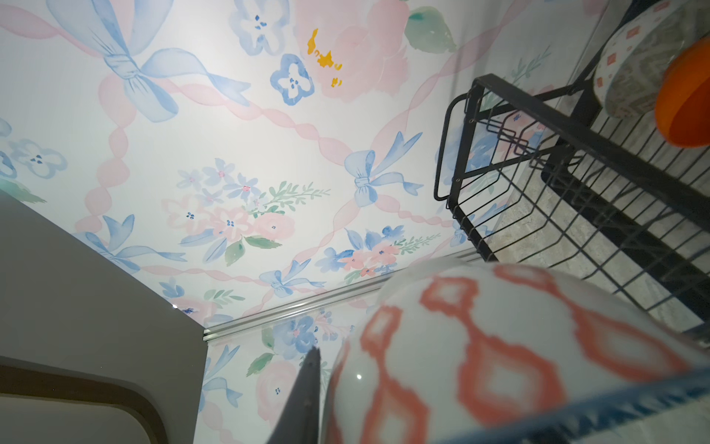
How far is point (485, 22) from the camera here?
1.154 ft

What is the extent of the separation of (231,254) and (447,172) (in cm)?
52.6

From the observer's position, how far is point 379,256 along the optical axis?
72.9cm

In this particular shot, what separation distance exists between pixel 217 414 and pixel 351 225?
0.601m

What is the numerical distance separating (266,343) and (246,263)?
28.8cm

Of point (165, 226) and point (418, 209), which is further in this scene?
point (418, 209)

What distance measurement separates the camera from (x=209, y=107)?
362mm

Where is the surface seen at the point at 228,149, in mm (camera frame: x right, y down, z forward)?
(-178, -115, 414)

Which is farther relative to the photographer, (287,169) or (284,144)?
(287,169)

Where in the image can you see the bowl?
[480, 346]

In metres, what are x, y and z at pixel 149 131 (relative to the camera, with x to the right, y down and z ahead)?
(-0.276, -0.127, 0.370)

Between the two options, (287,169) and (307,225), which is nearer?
(287,169)

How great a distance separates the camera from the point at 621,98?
0.274 meters

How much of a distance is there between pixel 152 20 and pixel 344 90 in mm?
244

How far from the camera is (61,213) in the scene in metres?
0.434

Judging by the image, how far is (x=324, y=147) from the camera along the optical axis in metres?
0.446

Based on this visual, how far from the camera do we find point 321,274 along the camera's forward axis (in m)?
0.736

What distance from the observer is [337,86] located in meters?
0.376
